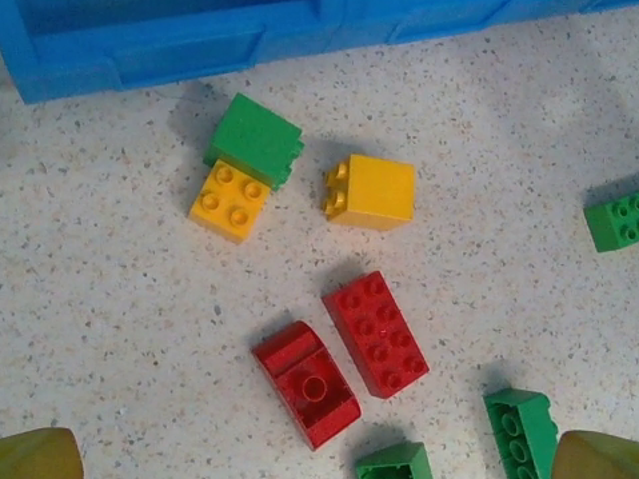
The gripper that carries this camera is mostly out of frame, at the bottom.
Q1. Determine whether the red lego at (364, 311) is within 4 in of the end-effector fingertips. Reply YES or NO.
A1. NO.

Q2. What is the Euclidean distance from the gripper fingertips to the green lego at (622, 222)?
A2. It measures 33.2 cm.

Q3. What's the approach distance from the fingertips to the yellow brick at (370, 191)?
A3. Close to 19.8 cm.

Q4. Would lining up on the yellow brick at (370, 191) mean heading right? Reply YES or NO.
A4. YES.

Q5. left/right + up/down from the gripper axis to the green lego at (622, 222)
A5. Move the gripper 20.4 cm right and 5.6 cm down.

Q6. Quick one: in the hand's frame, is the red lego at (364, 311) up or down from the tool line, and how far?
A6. In the end effector's frame, the vertical correction needed to align with the red lego at (364, 311) is 7.7 cm down.

